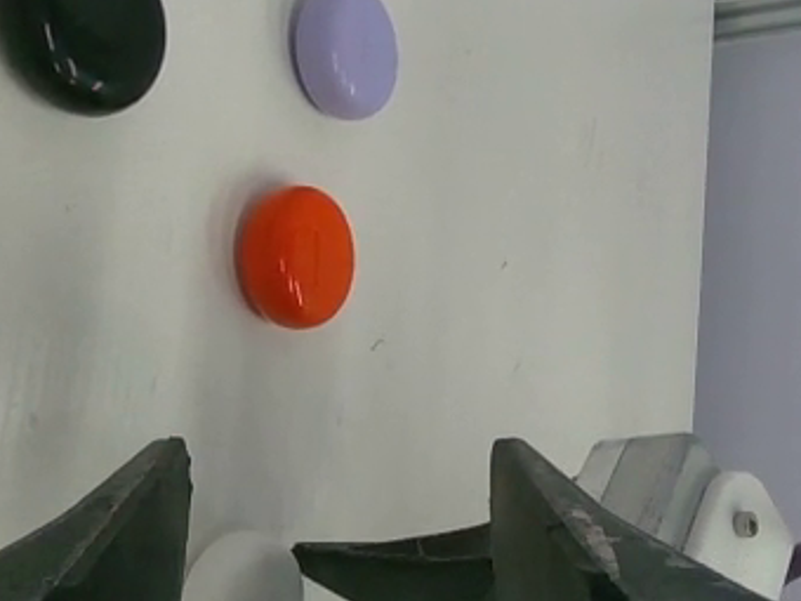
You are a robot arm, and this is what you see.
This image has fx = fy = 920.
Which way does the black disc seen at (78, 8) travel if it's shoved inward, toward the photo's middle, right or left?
Right
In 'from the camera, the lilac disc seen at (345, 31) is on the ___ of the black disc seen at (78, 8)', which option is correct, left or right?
Right
